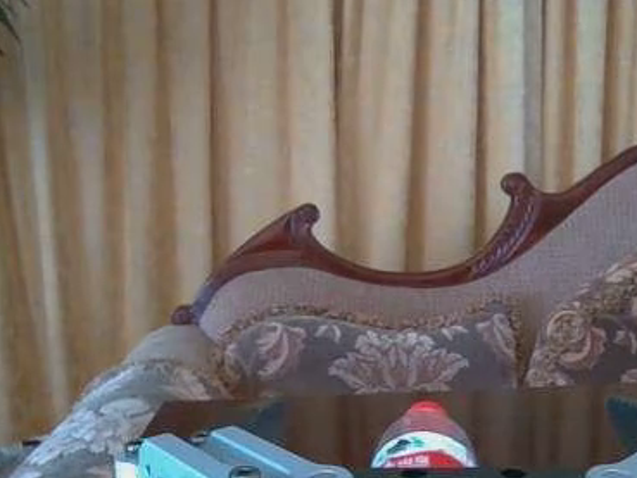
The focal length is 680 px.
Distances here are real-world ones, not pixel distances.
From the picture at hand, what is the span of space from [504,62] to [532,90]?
0.134 meters

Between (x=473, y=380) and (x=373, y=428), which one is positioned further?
(x=473, y=380)

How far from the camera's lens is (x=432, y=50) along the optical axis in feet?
7.368

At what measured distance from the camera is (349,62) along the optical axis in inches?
88.80

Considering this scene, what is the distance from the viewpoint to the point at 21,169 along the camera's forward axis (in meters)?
2.287

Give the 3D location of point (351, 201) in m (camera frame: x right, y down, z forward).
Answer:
(0.115, -0.129, 2.319)

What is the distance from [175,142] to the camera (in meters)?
2.282

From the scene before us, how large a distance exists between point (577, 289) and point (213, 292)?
0.931m

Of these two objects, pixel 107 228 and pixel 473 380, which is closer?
pixel 473 380

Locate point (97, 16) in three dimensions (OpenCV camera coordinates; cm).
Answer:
(-67.5, -69.0, 222.9)

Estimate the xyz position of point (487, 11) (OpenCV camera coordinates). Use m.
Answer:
(0.560, -0.757, 2.212)

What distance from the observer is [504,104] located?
222.1cm

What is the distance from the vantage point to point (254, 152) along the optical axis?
7.540ft

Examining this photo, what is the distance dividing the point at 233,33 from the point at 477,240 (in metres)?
1.045

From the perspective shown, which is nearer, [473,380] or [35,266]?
[473,380]

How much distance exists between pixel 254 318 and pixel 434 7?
1.263 metres

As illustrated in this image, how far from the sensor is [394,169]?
2281 mm

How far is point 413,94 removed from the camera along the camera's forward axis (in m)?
2.257

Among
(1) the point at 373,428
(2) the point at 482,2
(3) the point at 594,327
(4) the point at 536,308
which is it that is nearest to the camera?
(1) the point at 373,428

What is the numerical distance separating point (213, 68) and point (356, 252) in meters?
0.759

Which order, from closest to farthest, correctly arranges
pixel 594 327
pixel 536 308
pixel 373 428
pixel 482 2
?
pixel 373 428
pixel 594 327
pixel 536 308
pixel 482 2

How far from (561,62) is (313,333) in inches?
54.48

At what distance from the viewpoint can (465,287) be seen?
1763mm
